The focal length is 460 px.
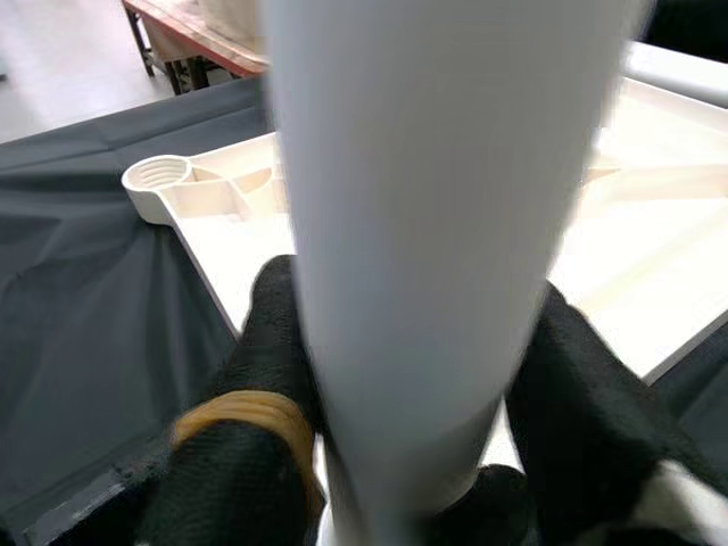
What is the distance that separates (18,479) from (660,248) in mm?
368

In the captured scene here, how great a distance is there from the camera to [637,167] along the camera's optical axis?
0.342 metres

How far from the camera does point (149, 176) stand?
1.092 feet

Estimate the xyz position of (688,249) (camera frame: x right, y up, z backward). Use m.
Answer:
(0.198, 0.010, -0.280)

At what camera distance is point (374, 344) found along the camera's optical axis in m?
0.055

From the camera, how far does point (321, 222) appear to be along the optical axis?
0.184 ft

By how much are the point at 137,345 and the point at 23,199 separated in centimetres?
19.4

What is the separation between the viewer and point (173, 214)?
0.302m

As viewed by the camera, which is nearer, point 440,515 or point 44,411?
point 440,515

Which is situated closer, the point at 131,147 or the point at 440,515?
the point at 440,515

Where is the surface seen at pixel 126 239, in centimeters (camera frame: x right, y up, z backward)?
(-17.0, 1.9, -32.5)

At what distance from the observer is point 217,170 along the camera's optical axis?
335 millimetres

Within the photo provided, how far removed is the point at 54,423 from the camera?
23.1 cm

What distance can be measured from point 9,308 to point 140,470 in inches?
11.35

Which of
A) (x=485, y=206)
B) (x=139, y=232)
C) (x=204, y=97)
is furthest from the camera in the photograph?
(x=204, y=97)

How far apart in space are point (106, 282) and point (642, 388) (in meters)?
0.313

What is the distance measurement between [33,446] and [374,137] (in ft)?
0.857

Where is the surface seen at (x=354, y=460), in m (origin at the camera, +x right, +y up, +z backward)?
(-0.002, -0.029, -0.068)

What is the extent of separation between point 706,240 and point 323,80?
323 mm

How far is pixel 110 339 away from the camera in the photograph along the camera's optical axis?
0.872 feet

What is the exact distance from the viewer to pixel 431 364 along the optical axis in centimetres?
5.6

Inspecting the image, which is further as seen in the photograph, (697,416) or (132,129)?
(132,129)

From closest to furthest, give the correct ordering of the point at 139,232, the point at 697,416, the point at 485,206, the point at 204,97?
the point at 485,206, the point at 697,416, the point at 139,232, the point at 204,97
